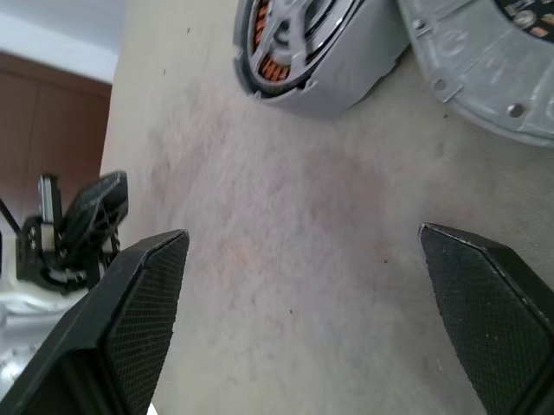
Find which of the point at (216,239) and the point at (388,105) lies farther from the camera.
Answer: the point at (216,239)
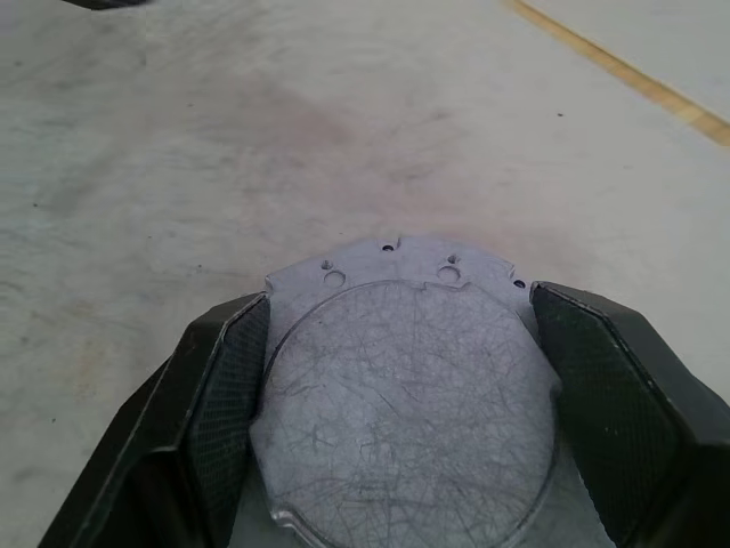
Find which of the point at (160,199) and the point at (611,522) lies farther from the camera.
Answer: the point at (160,199)
